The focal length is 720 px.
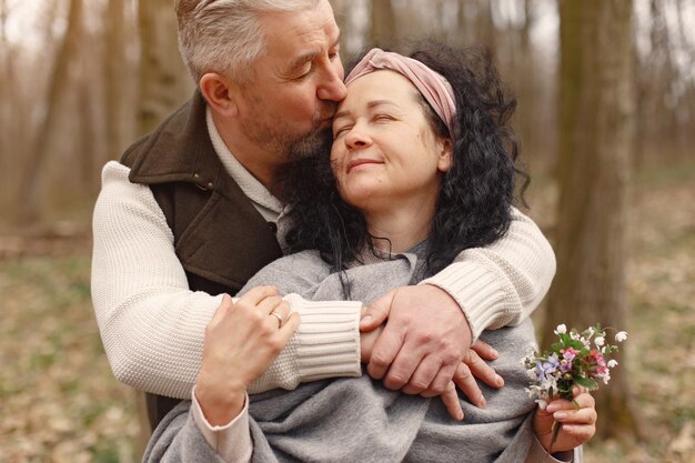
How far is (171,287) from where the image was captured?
6.91 ft

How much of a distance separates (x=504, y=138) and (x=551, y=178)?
2134 centimetres

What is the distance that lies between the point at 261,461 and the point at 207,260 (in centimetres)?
75

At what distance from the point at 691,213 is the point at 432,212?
1413 centimetres

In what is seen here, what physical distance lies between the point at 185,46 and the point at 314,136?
58cm

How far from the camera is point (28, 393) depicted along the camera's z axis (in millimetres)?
6254

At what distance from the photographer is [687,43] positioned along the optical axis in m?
21.9

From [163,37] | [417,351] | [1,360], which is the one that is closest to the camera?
[417,351]

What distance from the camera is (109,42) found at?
502 inches

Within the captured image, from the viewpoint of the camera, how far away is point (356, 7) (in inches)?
881

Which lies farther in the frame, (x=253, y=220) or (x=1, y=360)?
(x=1, y=360)

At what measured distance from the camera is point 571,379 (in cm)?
190

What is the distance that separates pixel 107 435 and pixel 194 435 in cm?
401

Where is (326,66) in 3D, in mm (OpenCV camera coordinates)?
(-67, -542, 2342)

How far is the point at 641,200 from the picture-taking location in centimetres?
1827

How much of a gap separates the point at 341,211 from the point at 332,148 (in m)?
0.21

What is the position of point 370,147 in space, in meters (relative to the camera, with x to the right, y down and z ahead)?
(0.07, -0.26, 2.19)

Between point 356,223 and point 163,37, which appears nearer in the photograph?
point 356,223

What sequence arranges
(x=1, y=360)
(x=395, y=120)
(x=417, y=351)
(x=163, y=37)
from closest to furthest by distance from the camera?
(x=417, y=351), (x=395, y=120), (x=163, y=37), (x=1, y=360)

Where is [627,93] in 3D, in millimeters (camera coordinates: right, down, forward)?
(1783, -876, 4551)

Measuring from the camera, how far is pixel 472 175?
230 centimetres

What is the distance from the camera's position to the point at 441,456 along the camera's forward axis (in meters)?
1.96
